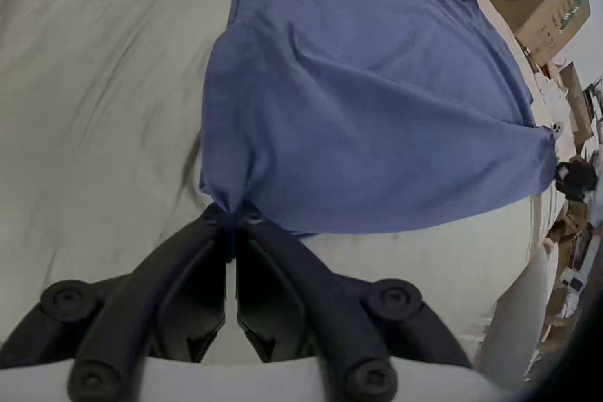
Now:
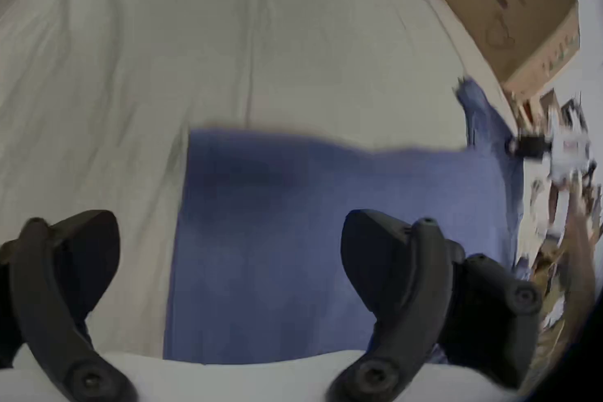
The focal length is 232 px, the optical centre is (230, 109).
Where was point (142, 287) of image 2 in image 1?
[202, 28]
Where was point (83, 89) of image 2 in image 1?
out of view
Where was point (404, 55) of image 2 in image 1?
out of view
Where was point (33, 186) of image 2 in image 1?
out of view
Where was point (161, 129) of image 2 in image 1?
out of view
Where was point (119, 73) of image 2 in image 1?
out of view
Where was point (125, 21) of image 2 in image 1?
out of view
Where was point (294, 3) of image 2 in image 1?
out of view
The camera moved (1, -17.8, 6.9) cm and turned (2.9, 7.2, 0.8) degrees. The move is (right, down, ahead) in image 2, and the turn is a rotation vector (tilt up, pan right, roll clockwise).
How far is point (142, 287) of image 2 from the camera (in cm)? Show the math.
In image 1: (202, 28)
Lens distortion: too large to triangulate
Depth ≈ 11.8 cm
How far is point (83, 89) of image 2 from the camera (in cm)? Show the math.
In image 1: out of view, so can't triangulate
Depth ≈ 18.0 cm
